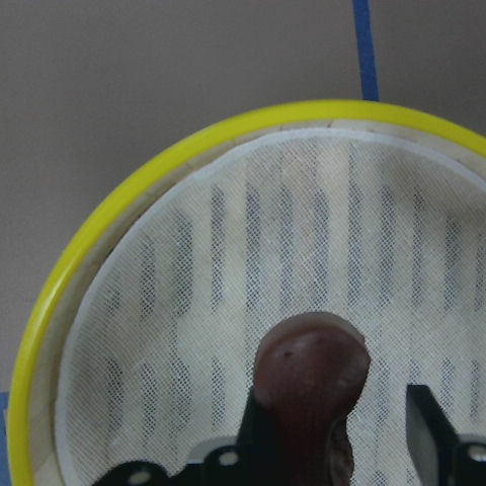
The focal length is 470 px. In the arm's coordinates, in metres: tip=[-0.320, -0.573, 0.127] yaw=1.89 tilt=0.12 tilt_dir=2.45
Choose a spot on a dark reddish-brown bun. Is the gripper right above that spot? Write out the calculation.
Dark reddish-brown bun: pixel (312, 370)
Spot straight below the gripper: (338, 412)
Offset right in the image: about -0.011 m
Offset up in the image: about 0.023 m
Image right, in the arm's axes = (cos(yaw), sin(yaw)) = (cos(1.89), sin(1.89)) = (-0.314, 0.949)
Image up, in the arm's axes = (-sin(yaw), cos(yaw)) = (-0.949, -0.314)
Move = offset right * image right + offset up * image up = -0.011 * (-0.314, 0.949) + 0.023 * (-0.949, -0.314) = (-0.018, -0.018) m
Target = tip + move = (-0.320, -0.573) + (-0.018, -0.018) = (-0.338, -0.591) m
Distance to move = sqrt((-0.018)^2 + (-0.018)^2) = 0.025 m
Lined up (within 0.02 m)? 0.025 >= 0.02, so no
